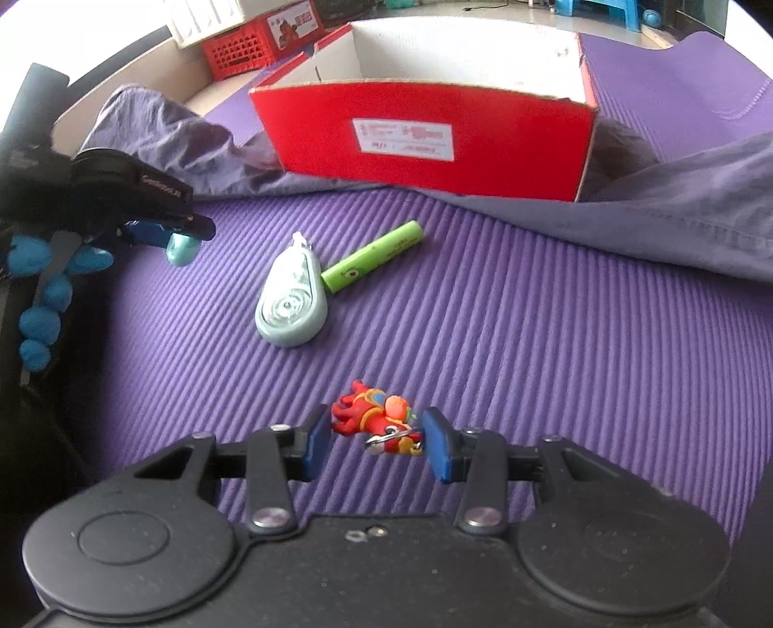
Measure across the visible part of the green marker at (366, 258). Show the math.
Real size: about 8.1 cm
Endpoints: (325, 284), (420, 226)
Apparent size = sqrt((420 - 325)^2 + (284 - 226)^2) = 111 px
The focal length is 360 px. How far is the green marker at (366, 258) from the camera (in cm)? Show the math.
Distance = focal length * real size / apparent size = 360 * 8.1 / 111 = 26.3 cm
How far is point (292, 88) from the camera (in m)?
0.234
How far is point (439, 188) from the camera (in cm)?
28.7
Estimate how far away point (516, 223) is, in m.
0.258
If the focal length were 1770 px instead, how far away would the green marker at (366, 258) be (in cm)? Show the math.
Distance = focal length * real size / apparent size = 1770 * 8.1 / 111 = 129.2 cm
